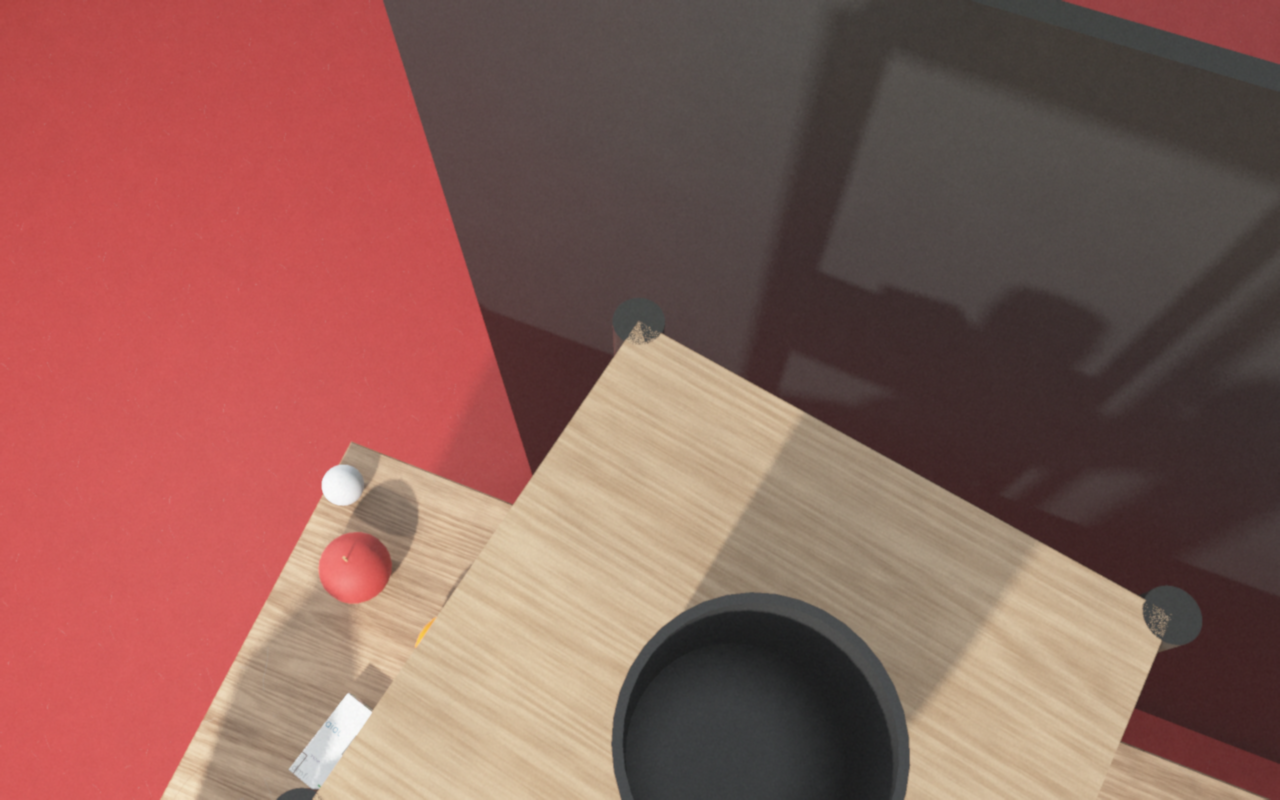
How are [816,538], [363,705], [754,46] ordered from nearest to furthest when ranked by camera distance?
[816,538], [754,46], [363,705]

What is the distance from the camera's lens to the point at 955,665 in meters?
0.352

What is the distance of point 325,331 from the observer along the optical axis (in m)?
2.101

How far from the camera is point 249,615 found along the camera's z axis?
6.174ft

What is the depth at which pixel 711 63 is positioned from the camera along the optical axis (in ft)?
2.409

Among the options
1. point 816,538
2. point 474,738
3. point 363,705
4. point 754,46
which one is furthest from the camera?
point 363,705

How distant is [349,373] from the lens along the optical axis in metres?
2.065

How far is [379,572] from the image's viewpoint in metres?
0.941

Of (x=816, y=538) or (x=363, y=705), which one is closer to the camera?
(x=816, y=538)

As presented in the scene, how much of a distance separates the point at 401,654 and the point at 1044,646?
0.725 m

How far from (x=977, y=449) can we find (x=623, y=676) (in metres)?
0.869

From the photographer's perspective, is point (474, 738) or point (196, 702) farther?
point (196, 702)

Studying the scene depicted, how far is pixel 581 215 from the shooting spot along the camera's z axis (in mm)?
1001

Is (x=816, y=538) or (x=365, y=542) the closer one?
(x=816, y=538)

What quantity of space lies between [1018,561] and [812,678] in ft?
0.290

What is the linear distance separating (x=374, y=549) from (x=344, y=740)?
0.170 meters

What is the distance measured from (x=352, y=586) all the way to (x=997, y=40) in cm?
69.4

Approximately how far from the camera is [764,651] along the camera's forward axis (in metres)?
0.350

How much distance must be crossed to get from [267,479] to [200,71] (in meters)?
1.030

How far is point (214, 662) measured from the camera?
1850 millimetres

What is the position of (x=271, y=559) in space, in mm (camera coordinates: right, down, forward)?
(-698, 302, 1921)

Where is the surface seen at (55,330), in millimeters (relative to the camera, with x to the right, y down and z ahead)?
(-1211, -144, 2100)

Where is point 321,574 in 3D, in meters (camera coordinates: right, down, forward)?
(-0.295, 0.162, 0.939)
